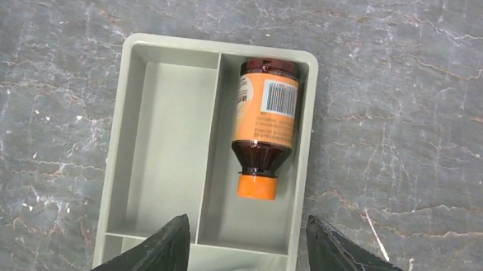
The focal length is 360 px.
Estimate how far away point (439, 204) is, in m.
0.287
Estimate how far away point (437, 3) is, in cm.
29.4
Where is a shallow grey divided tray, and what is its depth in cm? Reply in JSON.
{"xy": [171, 173], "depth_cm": 28.9}
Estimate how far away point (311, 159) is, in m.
0.289
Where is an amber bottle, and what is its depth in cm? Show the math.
Position in the image: (269, 84)
Endpoints: (255, 197), (272, 59)
Size in pixels = √((272 - 255)² + (197 - 59)²) = 139 px
True size ≈ 9.8 cm
Depth = focal length · true size / size in pixels = 360 · 9.8 / 139 = 25.4 cm
